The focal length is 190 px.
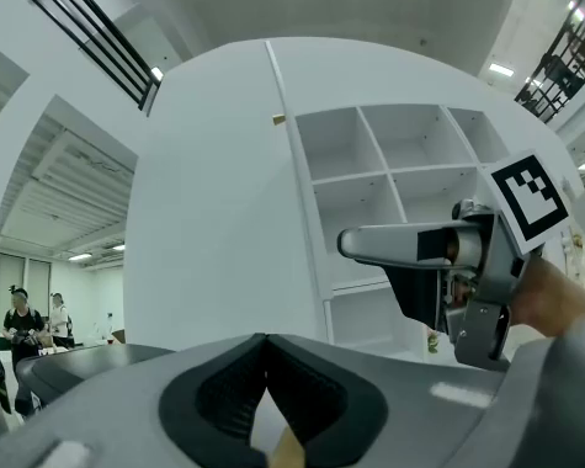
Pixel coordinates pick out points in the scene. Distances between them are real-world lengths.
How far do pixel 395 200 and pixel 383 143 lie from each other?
482mm

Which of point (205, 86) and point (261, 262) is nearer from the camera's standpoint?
point (261, 262)

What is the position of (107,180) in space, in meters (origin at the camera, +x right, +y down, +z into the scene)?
(-1.953, -0.628, 1.386)

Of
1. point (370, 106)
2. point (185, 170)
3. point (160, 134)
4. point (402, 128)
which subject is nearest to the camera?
point (370, 106)

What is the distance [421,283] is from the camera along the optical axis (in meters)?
0.158

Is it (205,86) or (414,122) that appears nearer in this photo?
(414,122)

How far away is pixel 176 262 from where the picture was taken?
0.817m

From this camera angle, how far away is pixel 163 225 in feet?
2.899

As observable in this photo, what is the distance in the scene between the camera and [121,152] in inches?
38.41

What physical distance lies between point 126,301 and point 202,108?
1393 mm

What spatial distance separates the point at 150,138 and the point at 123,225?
6.398 feet

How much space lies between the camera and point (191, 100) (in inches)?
45.32

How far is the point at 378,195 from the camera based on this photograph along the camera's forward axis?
663mm

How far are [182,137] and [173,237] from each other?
2.331 ft

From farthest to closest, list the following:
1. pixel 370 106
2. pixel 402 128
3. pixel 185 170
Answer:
pixel 185 170
pixel 402 128
pixel 370 106

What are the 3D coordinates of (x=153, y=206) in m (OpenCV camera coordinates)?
(-0.833, -0.182, 0.931)

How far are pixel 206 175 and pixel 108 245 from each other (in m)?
3.667

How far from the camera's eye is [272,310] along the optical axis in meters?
0.711

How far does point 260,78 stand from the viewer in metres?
1.091

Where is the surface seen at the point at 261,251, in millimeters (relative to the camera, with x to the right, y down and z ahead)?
(-130, 76, 780)

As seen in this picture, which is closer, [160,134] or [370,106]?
[370,106]

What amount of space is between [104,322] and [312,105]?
20.900 ft

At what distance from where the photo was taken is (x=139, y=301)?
0.790 metres
